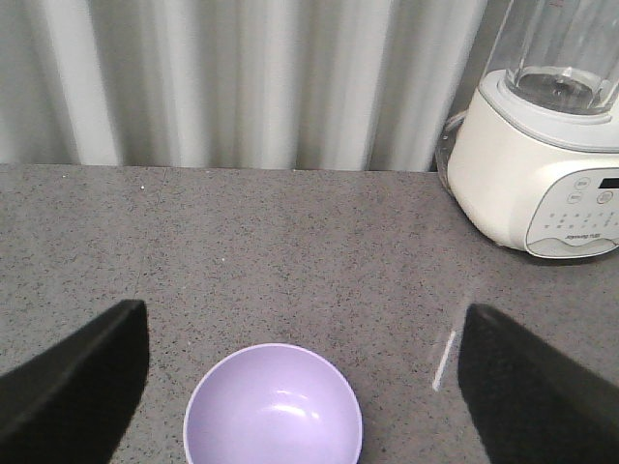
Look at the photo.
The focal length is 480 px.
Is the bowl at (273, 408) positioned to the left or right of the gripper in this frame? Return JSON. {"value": "left"}
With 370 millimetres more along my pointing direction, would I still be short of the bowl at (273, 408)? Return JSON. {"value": false}
